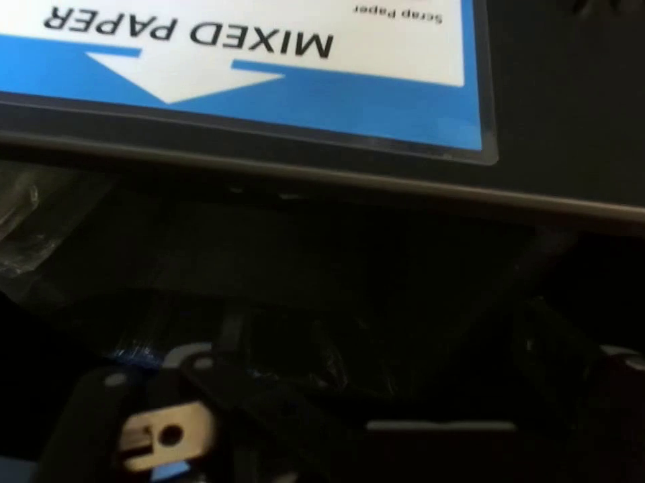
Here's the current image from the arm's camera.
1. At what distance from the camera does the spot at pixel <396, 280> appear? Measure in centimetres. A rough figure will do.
About 58cm.
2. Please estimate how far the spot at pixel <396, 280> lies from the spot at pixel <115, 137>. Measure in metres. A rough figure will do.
About 0.42m.
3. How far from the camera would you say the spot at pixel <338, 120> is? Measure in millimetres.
About 220mm.
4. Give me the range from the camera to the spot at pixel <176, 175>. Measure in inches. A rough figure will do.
About 8in.
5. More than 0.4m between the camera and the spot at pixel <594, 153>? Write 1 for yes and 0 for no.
0
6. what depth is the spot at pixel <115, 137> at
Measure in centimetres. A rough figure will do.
About 21cm.
